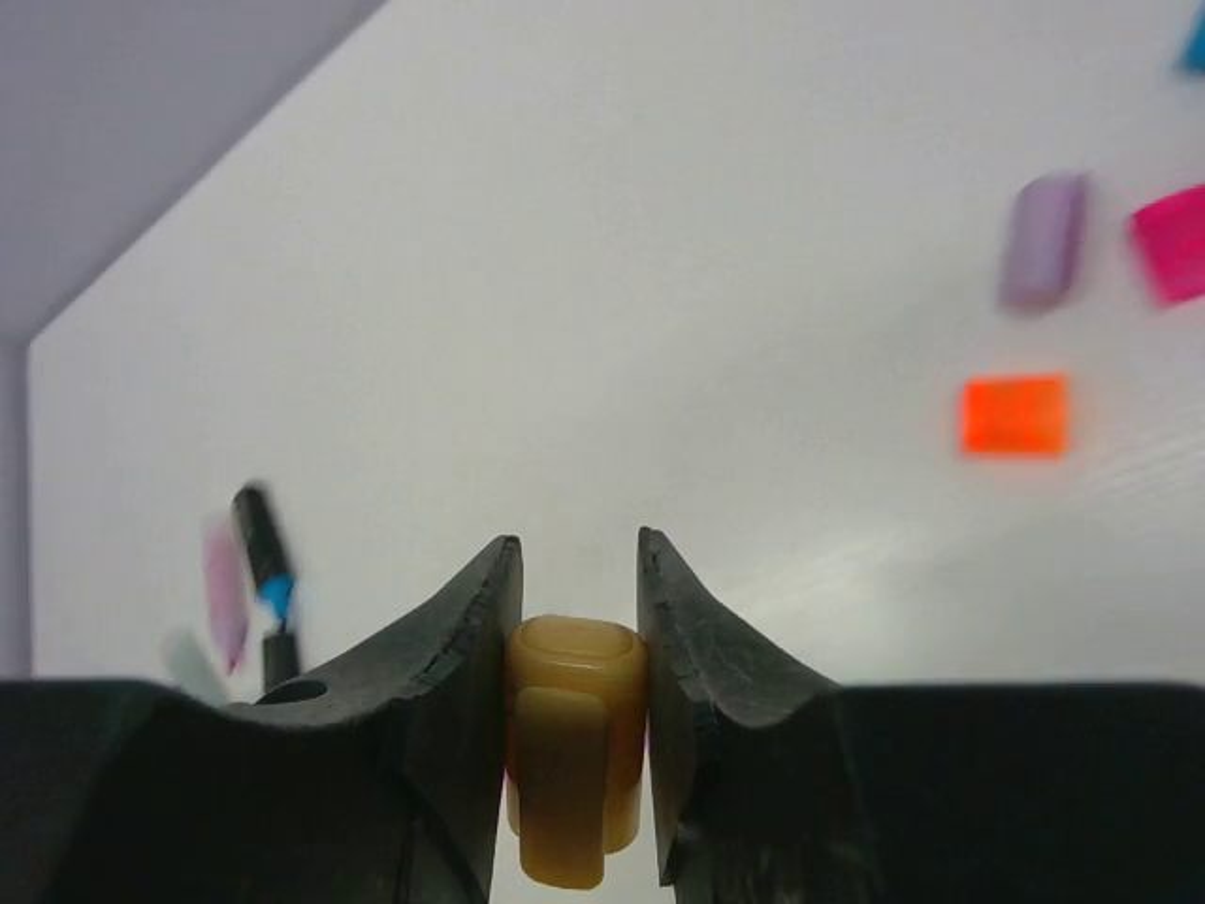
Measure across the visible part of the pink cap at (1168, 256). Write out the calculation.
Actual span ≈ 3.3 cm
Edge pixels: (1168, 196), (1168, 304)
Span in the image = 304 - 196 = 108 px
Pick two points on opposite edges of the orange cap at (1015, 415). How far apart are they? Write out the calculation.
Actual span ≈ 2.6 cm
Edge pixels: (1015, 377), (1015, 454)
Span in the image = 454 - 377 = 77 px
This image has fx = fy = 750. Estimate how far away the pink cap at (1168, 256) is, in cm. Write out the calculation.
Distance = focal length × actual span / span in the image = 750 × 3.3 / 108 = 22.9 cm
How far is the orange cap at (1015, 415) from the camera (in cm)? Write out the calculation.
Distance = focal length × actual span / span in the image = 750 × 2.6 / 77 = 25.3 cm
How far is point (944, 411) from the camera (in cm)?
26.5
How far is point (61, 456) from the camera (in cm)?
63.9
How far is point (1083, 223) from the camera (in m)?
0.25
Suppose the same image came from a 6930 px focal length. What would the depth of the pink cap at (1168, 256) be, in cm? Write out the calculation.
Distance = focal length × actual span / span in the image = 6930 × 3.3 / 108 = 211.8 cm
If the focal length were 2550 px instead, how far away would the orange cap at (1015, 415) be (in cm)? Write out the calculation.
Distance = focal length × actual span / span in the image = 2550 × 2.6 / 77 = 86.1 cm
